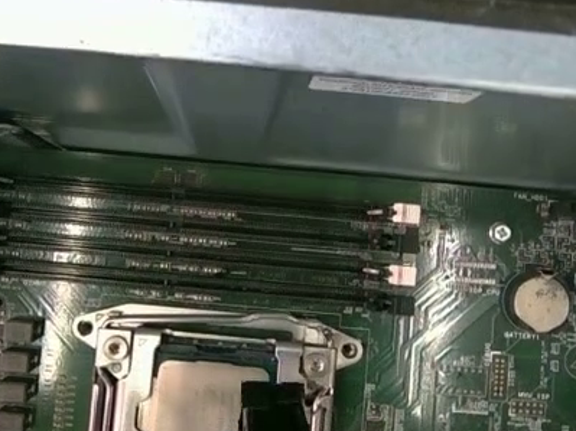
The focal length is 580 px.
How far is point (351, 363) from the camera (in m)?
0.203
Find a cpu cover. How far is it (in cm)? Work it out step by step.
Position in the image: (212, 340)
Endpoints: (92, 385), (336, 375)
Size in pixels = sqrt((336 - 92)**2 + (385 - 375)**2) = 244 px
Physical size ~ 8.4 cm
Depth = focal length * physical size / size in pixels = 580 * 8.4 / 244 = 20.0 cm
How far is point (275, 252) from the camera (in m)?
0.204
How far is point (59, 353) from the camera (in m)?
0.201
